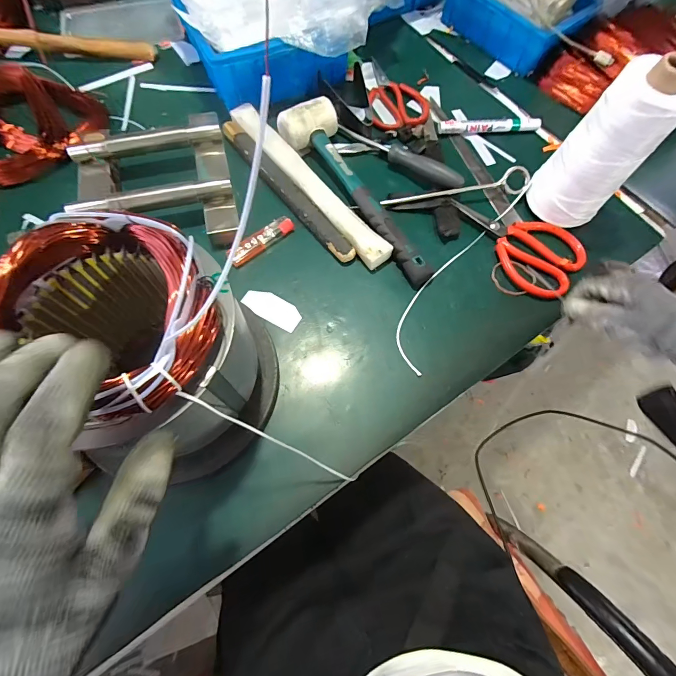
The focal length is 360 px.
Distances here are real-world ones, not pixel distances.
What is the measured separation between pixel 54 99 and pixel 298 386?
522 millimetres

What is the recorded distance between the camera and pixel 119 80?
540 millimetres

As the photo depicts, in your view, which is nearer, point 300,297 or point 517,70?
point 300,297

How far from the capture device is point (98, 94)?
51.4 cm

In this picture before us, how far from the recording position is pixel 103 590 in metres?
0.159

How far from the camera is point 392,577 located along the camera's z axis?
423 millimetres

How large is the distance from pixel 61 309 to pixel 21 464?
0.164 m

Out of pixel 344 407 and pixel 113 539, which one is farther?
pixel 344 407

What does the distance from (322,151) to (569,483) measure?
1.084 m

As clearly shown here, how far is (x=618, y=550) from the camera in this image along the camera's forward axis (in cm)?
101.3

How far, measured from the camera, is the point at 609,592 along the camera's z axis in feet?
2.952

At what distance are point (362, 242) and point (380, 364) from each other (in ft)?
0.470

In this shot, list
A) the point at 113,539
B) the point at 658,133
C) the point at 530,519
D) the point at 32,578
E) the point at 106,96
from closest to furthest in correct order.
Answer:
the point at 32,578
the point at 113,539
the point at 658,133
the point at 106,96
the point at 530,519

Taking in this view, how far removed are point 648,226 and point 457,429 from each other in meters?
0.697

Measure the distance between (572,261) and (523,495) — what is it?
79.8cm

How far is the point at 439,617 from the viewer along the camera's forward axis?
38.4cm

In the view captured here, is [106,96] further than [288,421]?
Yes

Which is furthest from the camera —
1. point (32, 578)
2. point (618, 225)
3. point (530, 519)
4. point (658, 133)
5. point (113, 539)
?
point (530, 519)

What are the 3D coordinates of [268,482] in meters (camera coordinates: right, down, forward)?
(-0.065, 0.136, 0.341)

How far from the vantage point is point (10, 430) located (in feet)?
0.453

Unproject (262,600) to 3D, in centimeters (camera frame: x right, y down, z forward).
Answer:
(-8.9, 30.9, 42.9)

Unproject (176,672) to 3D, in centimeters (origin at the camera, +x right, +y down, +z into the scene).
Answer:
(-36.5, 75.5, 82.0)

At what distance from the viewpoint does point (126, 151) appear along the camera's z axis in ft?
1.482
